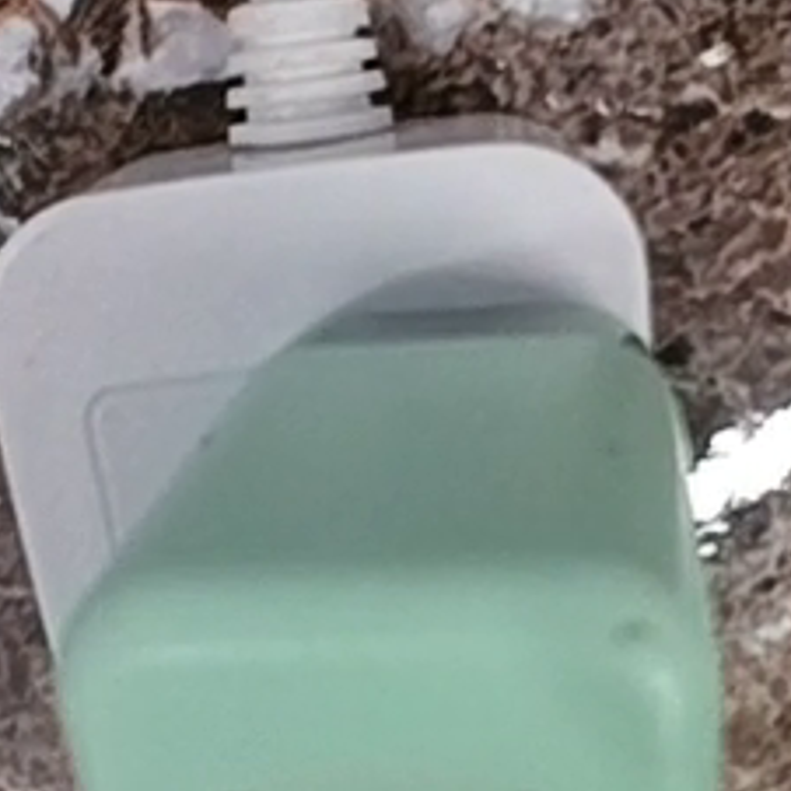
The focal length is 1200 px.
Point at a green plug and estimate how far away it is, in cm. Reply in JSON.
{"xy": [390, 680], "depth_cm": 4.2}
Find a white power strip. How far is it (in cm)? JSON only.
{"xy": [134, 306], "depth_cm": 7.9}
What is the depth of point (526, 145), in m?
0.077
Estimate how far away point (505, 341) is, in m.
0.066
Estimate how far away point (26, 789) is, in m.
0.131
